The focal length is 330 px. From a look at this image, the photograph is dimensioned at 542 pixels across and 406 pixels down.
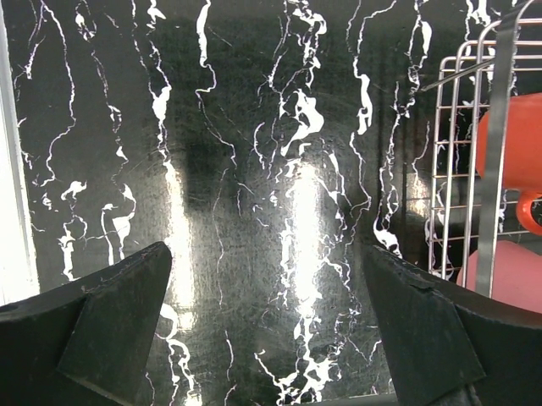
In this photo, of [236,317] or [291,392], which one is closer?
[236,317]

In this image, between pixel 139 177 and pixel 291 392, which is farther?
pixel 291 392

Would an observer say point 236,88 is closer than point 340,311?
Yes

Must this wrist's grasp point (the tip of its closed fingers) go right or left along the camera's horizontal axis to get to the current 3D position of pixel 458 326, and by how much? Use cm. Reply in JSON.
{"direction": "right", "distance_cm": 4.5}

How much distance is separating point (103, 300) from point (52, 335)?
2.0 cm

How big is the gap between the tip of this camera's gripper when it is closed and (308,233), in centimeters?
16.6

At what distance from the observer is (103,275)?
0.325 ft

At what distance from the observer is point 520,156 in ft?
0.81

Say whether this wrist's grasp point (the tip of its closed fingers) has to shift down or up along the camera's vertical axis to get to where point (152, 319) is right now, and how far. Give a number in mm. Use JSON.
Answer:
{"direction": "down", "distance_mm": 24}

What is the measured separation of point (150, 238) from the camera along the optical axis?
28.9cm

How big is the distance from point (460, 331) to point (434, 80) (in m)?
0.29

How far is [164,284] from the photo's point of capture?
14.0cm

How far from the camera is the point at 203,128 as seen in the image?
281mm

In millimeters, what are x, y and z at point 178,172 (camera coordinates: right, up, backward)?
(-81, 29, -284)

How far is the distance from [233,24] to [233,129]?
0.281 feet

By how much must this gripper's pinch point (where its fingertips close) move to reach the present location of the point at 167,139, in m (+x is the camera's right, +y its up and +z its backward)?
(-0.087, 0.076, -0.128)

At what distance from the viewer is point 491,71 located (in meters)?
0.31

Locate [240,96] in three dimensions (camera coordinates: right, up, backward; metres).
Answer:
(-0.027, 0.093, -0.281)

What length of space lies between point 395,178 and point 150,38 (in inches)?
9.71

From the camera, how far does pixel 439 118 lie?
0.28 meters

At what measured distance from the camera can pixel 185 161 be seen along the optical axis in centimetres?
28.3

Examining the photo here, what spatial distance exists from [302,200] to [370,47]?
14.8cm

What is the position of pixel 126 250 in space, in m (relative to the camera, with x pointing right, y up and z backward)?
(-0.128, -0.039, -0.288)

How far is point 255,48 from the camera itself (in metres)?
0.28

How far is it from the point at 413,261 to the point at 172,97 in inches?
10.87
